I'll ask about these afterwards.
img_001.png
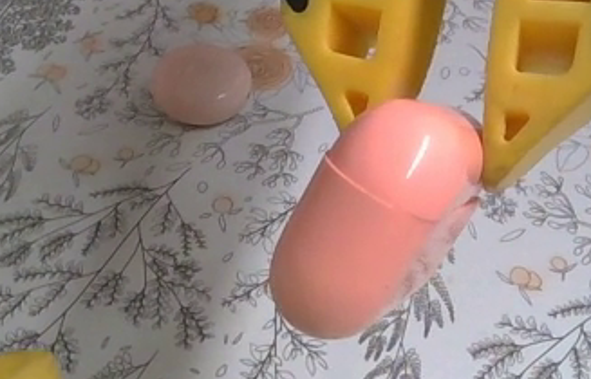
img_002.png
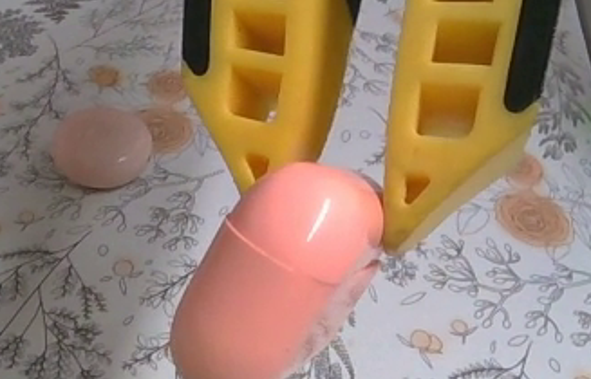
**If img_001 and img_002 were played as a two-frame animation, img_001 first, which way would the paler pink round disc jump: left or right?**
left

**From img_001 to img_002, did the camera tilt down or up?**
up

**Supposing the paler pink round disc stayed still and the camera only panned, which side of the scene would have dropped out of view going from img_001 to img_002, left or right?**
left

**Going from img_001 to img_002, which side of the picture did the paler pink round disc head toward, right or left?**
left

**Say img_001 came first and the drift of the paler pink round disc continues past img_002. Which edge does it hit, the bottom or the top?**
the bottom

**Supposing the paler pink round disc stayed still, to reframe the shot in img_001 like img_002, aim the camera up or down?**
up

